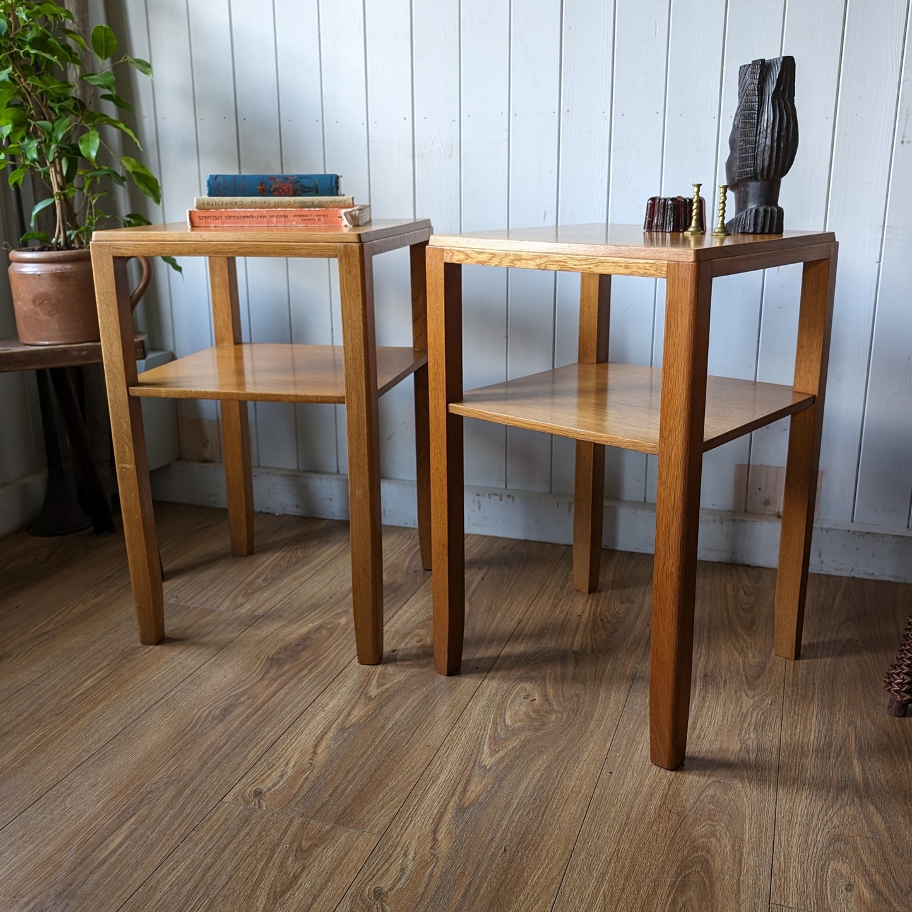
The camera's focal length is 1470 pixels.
How much jaw opening does the tapered table leg near (678, 511) require?
(A) 3 centimetres
(B) 5 centimetres
(B)
Does the dark carved wooden sculpture near (762, 144) measure less than 4 centimetres from side to side?
(A) Yes
(B) No
(B)
How much length does the terracotta plant pot near (59, 294) have?
(A) 20 centimetres
(B) 6 centimetres
(C) 35 centimetres
(D) 11 centimetres
(A)
Going by actual dimensions, which is the bigger object here, the blue book near (272, 185) or the dark carved wooden sculpture near (762, 144)?
(A) the blue book
(B) the dark carved wooden sculpture
(B)
I want to know how far the terracotta plant pot near (59, 294) is from the blue book near (272, 185).
(A) 41 centimetres
(B) 66 centimetres
(A)
Tell me how far into the scene the terracotta plant pot near (59, 294) sits, measured from the camera.
(A) 482 centimetres
(B) 46 centimetres
(C) 101 centimetres
(D) 221 centimetres
(D)
